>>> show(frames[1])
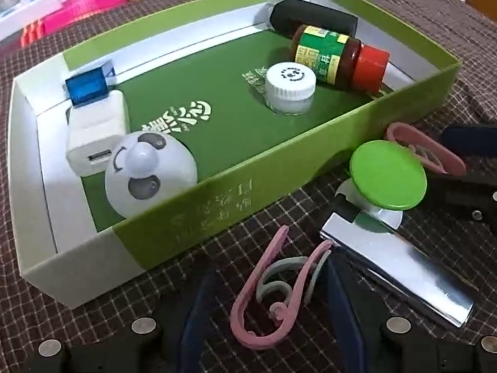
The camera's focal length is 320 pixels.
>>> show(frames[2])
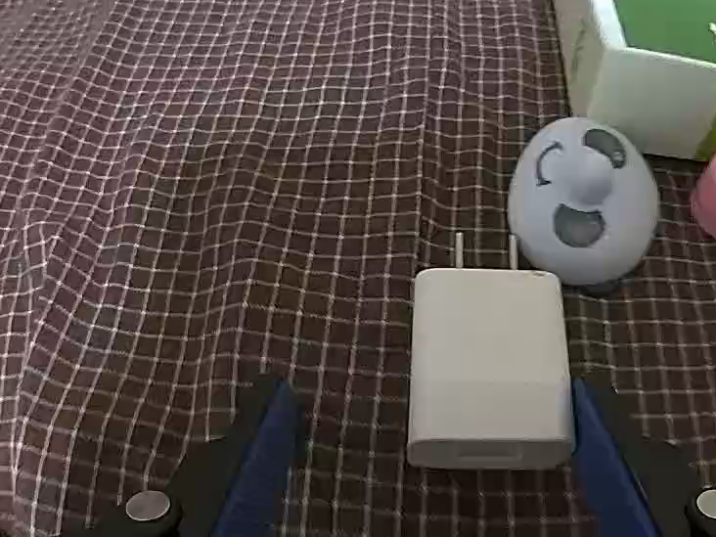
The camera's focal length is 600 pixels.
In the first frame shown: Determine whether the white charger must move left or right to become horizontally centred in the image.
right
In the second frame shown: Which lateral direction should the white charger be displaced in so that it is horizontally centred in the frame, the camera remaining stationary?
left
